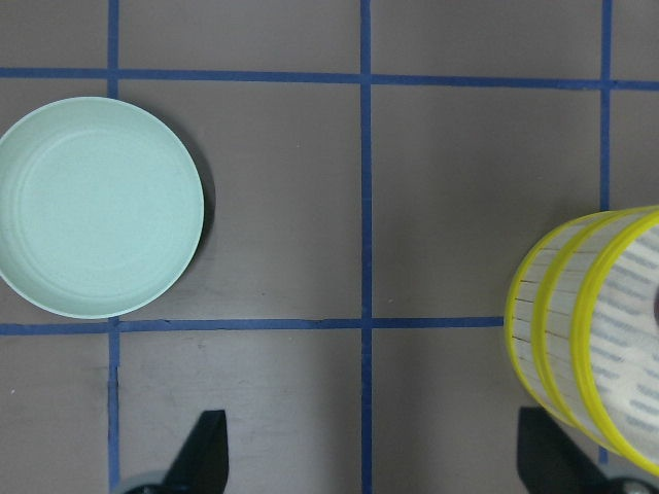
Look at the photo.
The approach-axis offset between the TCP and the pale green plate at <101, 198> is 29.8 cm.
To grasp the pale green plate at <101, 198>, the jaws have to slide left.
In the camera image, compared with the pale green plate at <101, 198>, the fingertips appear lower.
